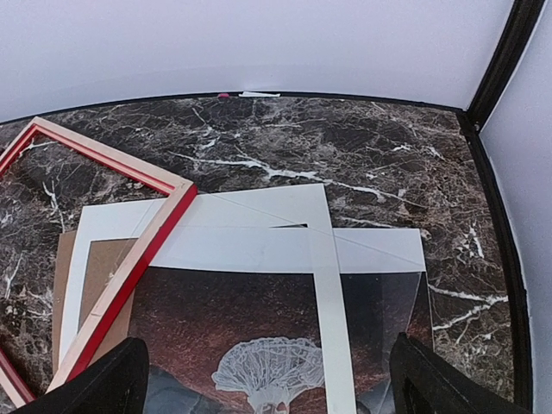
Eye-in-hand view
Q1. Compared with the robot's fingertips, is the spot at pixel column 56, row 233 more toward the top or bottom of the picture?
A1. top

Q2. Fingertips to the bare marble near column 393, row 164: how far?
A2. ~31.3 centimetres

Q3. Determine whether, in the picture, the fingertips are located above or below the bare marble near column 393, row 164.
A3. below

